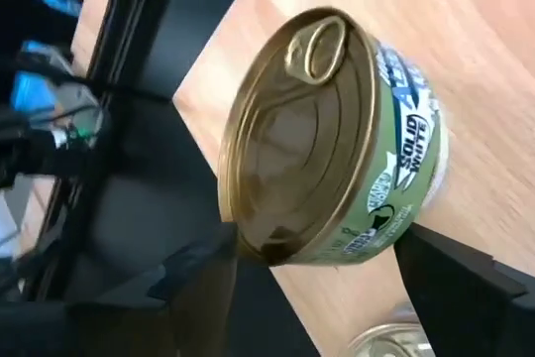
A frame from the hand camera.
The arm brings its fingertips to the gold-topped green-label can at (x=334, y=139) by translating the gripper 0.0 inches to the right, 1.4 inches up and 0.5 inches back.
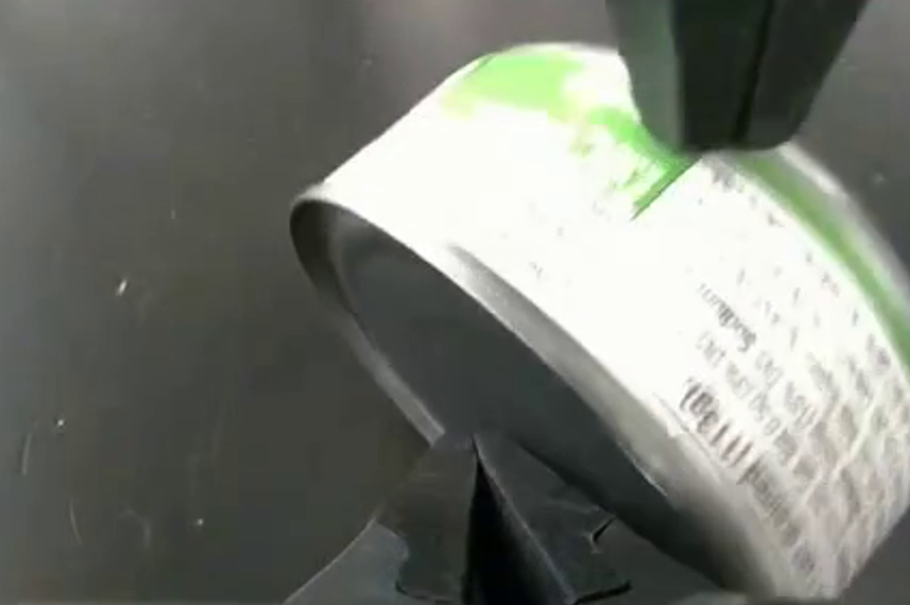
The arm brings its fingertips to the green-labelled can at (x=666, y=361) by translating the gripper 0.7 inches to the right, 1.1 inches up and 1.1 inches back.
